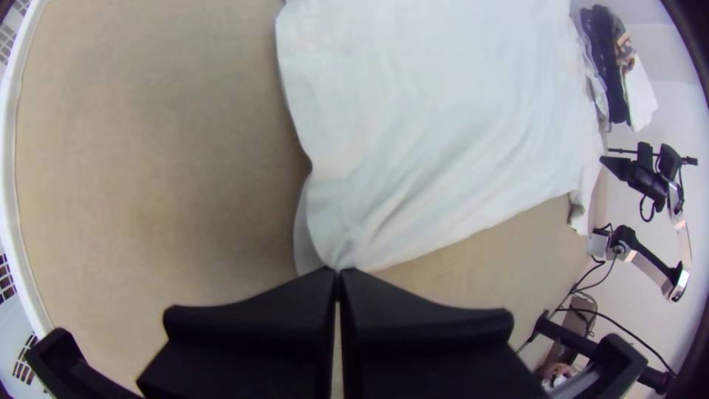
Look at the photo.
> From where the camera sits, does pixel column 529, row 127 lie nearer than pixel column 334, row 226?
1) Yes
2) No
2)
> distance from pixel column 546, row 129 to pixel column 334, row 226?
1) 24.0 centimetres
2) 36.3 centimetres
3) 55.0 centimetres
1)
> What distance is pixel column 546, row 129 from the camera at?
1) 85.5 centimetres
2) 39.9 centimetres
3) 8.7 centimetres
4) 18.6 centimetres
4)
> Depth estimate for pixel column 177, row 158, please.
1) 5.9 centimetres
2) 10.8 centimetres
2)
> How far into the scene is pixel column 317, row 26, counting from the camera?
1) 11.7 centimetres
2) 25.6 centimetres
1)
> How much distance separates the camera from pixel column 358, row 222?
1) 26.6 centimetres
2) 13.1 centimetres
2)
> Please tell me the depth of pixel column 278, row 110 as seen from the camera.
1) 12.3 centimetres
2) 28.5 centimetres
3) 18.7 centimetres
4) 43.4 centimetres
1)
